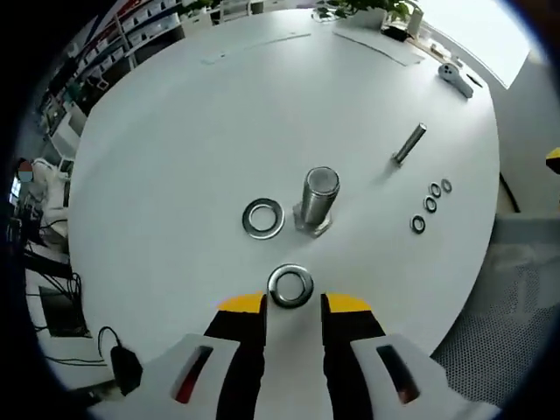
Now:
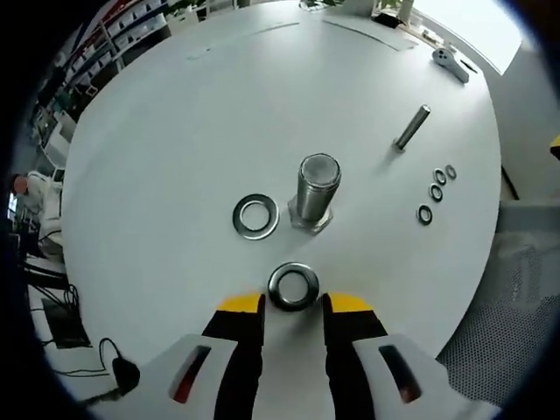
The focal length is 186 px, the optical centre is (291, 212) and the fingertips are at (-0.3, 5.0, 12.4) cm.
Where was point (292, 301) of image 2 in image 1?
[289, 299]
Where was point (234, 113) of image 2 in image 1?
[247, 121]
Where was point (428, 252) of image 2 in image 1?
[420, 259]
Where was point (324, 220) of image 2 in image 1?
[324, 225]
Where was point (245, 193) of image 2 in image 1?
[254, 197]
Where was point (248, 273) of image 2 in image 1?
[252, 272]
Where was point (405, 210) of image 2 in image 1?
[400, 220]
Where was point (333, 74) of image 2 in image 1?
[341, 88]
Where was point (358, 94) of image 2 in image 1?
[363, 108]
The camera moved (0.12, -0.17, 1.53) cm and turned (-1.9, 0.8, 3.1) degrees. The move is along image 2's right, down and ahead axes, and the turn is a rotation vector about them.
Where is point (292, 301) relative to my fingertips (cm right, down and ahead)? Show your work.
Match in image 1: (289, 299)
Lens distortion: too large to triangulate
Estimated depth: about 12.4 cm
Right of the camera: about 0.1 cm
Down from the camera: about 6.5 cm
From the fingertips = (right, down, depth) - fingertips = (0.1, 6.5, 12.4) - (-0.3, 5.0, 12.4) = (0.4, 1.5, 0.0) cm
Between the fingers? maybe
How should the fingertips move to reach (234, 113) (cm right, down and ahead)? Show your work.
Match in image 1: (247, 121)
Lens distortion: too large to triangulate
Estimated depth: about 17.6 cm
Right of the camera: about -6.2 cm
Down from the camera: about -10.8 cm
From the fingertips = (right, down, depth) - fingertips = (-6.2, -10.8, 17.6) - (-0.3, 5.0, 12.4) = (-5.9, -15.8, 5.2) cm
Between the fingers? no
